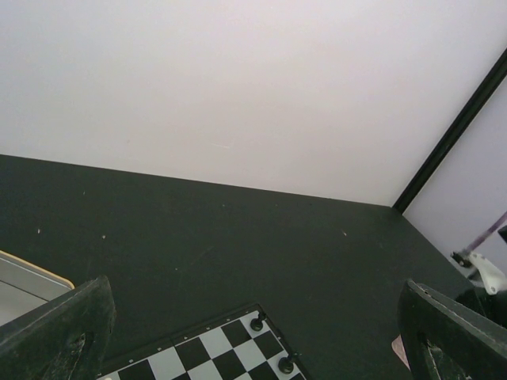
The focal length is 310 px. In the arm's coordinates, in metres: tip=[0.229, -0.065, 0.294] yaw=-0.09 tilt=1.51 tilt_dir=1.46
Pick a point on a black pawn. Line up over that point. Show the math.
Black pawn: pixel (256, 324)
Going straight down, the gripper lands: below the image
Error right in the image ≈ 0.093 m
Error up in the image ≈ 0.204 m
Image right, in the arm's axes = (cos(yaw), sin(yaw)) = (cos(-0.09), sin(-0.09)) = (0.996, -0.090)
Image up, in the arm's axes = (-sin(yaw), cos(yaw)) = (0.090, 0.996)
Move = error right × image right + error up × image up = 0.093 × (0.996, -0.090) + 0.204 × (0.090, 0.996) = (0.111, 0.195) m
New position = tip + move = (0.229, -0.065) + (0.111, 0.195) = (0.340, 0.130) m
Distance to move = √(0.111² + 0.195²) = 0.224 m
Lined up to begin with (within 0.02 m)? 0.224 ≥ 0.02, so no
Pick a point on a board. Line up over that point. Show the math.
Board: pixel (223, 348)
Going straight down, the gripper lands: below the image
Error right in the image ≈ 0.053 m
Error up in the image ≈ 0.164 m
Image right, in the arm's axes = (cos(yaw), sin(yaw)) = (cos(-0.09), sin(-0.09)) = (0.996, -0.090)
Image up, in the arm's axes = (-sin(yaw), cos(yaw)) = (0.090, 0.996)
Move = error right × image right + error up × image up = 0.053 × (0.996, -0.090) + 0.164 × (0.090, 0.996) = (0.068, 0.159) m
New position = tip + move = (0.229, -0.065) + (0.068, 0.159) = (0.297, 0.094) m
Distance to move = √(0.068² + 0.159²) = 0.173 m
Lined up to begin with (within 0.02 m)? 0.173 ≥ 0.02, so no
